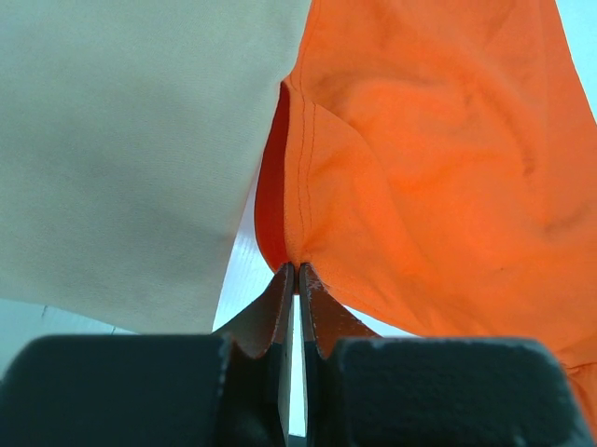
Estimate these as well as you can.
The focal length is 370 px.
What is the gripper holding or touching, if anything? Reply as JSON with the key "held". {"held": "edge of an orange cloth"}
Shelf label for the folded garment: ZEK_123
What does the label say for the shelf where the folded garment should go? ZEK_123
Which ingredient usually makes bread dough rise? Yeast
what's the gap in depth from the orange-red t-shirt at (429, 158) to the surface at (573, 117) 5.9 cm
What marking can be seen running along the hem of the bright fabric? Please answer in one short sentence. Two parallel lines of stitching run along the hem.
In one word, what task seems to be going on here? Folding
